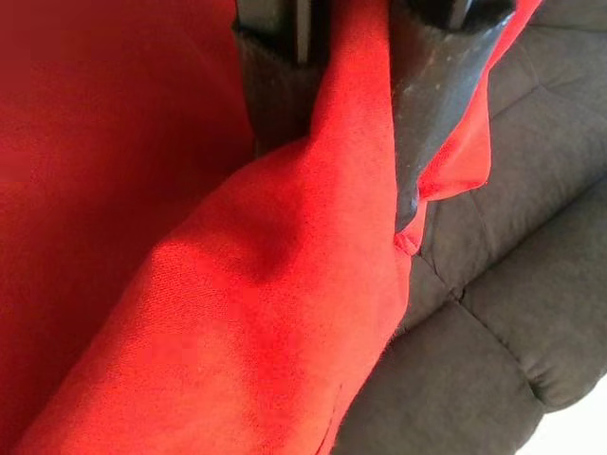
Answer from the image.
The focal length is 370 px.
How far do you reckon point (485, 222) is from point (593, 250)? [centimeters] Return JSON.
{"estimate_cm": 15.4}

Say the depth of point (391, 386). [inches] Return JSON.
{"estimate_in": 20.1}

